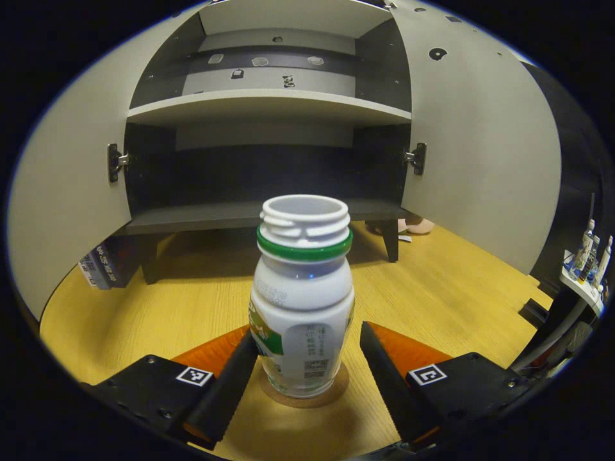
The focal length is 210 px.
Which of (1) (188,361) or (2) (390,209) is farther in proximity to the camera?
(2) (390,209)

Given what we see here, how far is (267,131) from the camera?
42.8 cm

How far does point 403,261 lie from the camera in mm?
357

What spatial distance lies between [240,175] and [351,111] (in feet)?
0.98

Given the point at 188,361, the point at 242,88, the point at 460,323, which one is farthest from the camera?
the point at 242,88

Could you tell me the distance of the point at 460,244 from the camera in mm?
431

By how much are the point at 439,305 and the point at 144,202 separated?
0.51 meters

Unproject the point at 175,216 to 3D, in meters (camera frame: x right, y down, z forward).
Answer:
(-0.183, -0.022, 0.240)

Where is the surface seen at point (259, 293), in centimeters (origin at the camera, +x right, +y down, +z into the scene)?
(-2.2, 3.3, 8.8)

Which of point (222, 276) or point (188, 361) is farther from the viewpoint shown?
point (222, 276)

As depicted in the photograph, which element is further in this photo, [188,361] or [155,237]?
[155,237]

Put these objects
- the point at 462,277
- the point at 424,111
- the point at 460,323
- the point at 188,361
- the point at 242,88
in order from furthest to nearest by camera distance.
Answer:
1. the point at 242,88
2. the point at 462,277
3. the point at 424,111
4. the point at 460,323
5. the point at 188,361

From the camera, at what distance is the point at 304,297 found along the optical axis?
79 mm

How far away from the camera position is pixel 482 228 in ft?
0.58

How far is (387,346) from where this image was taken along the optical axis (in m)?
0.10

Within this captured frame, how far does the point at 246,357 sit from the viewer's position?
9.9cm

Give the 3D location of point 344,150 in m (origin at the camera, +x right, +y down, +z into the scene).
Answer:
(0.095, -0.235, 0.485)

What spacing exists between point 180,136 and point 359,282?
1.735 feet

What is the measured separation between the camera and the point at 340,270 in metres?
0.09

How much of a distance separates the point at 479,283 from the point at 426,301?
0.514ft

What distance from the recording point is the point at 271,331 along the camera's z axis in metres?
0.09

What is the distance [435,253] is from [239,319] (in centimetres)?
40.6

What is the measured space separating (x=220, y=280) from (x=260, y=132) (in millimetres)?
376
